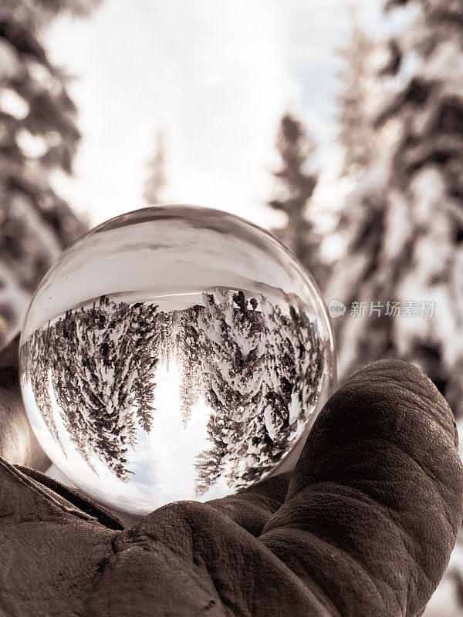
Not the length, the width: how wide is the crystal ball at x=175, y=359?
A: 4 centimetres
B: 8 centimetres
B
